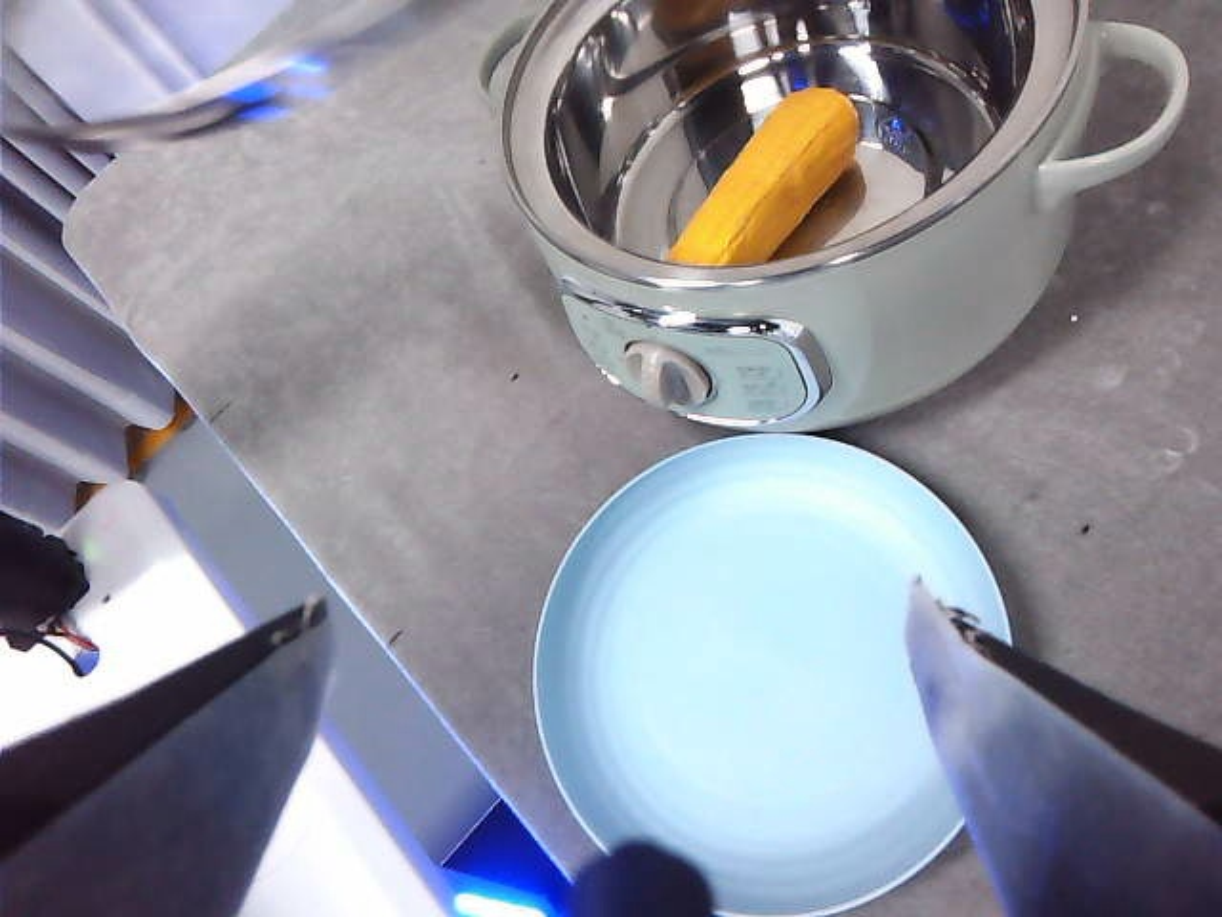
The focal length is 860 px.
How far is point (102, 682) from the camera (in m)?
0.500
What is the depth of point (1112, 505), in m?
0.361
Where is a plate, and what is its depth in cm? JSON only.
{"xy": [764, 661], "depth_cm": 37.5}
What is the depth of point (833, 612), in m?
0.374
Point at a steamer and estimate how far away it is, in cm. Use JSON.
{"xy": [802, 213], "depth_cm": 40.4}
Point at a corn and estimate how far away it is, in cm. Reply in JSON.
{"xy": [768, 178], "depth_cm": 38.3}
